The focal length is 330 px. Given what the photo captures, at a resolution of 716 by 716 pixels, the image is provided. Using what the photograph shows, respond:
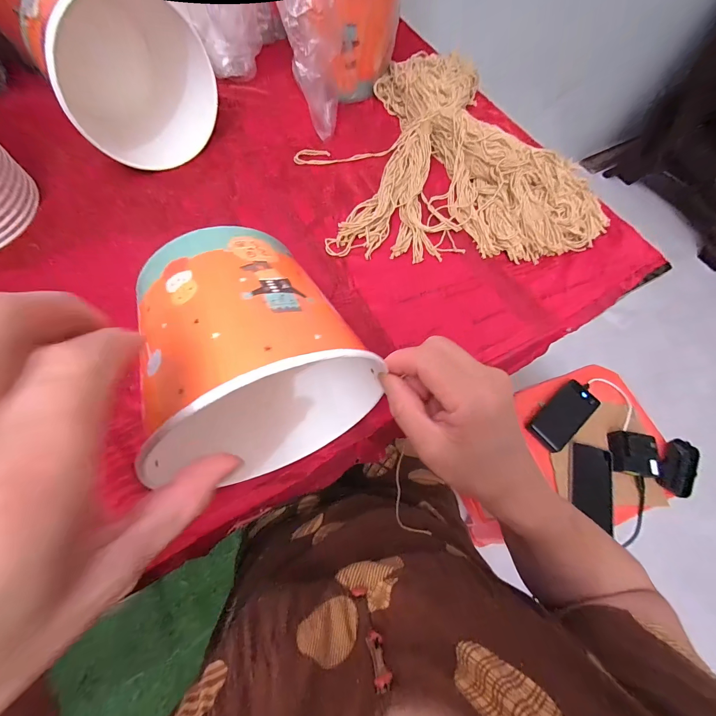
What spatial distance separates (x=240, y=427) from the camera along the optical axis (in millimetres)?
282

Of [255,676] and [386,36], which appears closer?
[255,676]

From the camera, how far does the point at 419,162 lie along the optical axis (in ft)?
1.444

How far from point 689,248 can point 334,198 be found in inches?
77.60

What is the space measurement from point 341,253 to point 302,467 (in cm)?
24.2

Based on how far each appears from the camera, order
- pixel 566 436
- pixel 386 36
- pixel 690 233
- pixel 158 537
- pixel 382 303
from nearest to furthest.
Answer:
pixel 158 537, pixel 382 303, pixel 386 36, pixel 566 436, pixel 690 233

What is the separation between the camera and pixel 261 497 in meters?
0.284

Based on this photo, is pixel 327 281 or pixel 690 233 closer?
pixel 327 281

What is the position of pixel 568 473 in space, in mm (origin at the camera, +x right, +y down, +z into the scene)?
(403, 221, 625)

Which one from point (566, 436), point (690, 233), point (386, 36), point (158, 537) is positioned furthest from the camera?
point (690, 233)

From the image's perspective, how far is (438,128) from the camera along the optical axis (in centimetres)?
44.7

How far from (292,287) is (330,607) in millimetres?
230

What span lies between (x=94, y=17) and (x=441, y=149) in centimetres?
41.7

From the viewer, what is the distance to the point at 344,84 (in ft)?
1.557

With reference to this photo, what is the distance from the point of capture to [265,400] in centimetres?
29.7

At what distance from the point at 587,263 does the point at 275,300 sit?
1.306 feet

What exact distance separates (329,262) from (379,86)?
0.347 metres

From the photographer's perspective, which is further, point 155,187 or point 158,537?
point 155,187

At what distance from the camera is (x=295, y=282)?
217 millimetres

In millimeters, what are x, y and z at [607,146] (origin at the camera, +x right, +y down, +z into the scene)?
(1224, -1037, 1603)

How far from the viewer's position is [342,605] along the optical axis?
0.243 m

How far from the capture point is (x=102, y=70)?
1.200 ft

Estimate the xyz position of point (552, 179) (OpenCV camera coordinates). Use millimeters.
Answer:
(246, -226, 413)
